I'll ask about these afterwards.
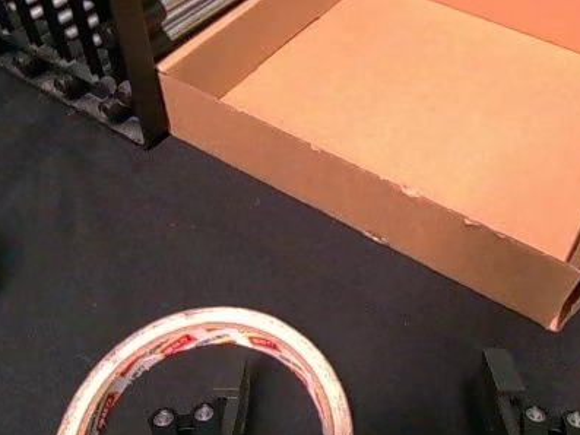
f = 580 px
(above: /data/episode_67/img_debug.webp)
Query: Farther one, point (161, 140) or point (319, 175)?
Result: point (161, 140)
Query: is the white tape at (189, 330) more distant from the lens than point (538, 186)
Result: no
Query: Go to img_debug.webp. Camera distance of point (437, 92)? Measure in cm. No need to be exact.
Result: 31
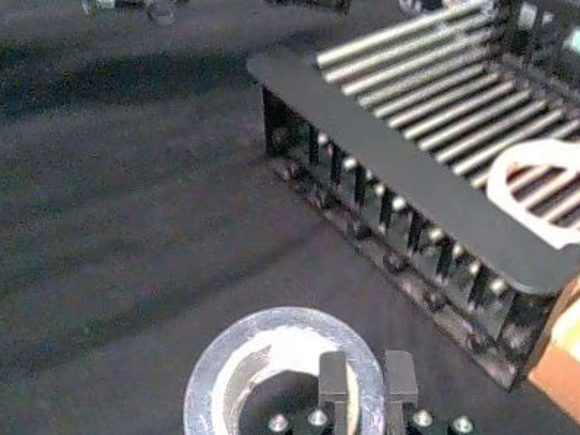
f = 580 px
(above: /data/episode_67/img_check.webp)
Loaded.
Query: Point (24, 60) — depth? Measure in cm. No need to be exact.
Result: 50
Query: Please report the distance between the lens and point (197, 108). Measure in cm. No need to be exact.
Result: 44
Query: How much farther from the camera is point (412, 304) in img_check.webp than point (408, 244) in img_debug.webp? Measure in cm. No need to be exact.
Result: 7
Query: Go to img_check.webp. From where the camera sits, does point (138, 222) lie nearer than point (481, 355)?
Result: no
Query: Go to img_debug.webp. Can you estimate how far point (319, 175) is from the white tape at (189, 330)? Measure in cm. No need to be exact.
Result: 8
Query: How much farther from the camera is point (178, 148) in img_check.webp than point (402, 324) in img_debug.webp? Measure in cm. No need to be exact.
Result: 19
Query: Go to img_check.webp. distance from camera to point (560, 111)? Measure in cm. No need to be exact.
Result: 41
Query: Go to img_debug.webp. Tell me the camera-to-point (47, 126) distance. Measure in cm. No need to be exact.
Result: 29
